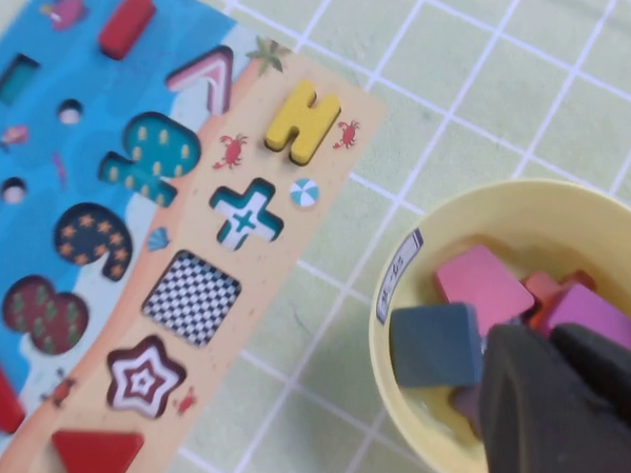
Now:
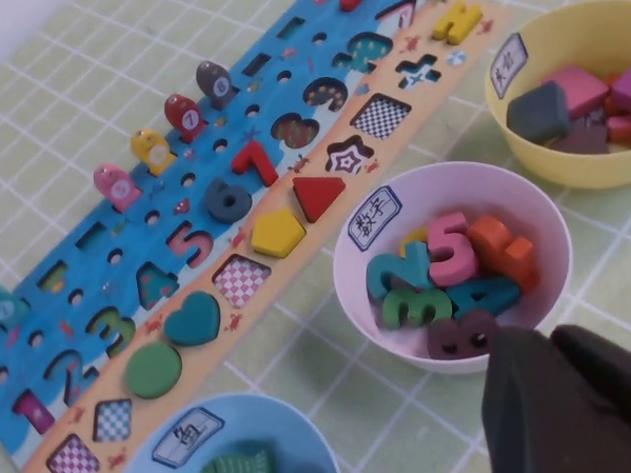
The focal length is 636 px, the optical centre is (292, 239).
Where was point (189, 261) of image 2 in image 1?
out of view
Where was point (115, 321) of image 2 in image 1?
out of view
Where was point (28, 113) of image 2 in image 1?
out of view
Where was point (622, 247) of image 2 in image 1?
out of view
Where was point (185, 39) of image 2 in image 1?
out of view
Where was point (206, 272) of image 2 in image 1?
out of view
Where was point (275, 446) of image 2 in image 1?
out of view
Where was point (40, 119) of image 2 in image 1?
out of view
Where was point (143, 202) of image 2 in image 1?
out of view
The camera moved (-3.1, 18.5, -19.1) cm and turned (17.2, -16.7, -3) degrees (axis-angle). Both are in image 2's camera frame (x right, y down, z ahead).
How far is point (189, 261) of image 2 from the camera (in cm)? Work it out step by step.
Match in image 1: out of view, so can't triangulate
Estimated depth ~ 42.5 cm
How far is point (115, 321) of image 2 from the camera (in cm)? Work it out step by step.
Match in image 1: out of view, so can't triangulate
Estimated depth ~ 41.5 cm
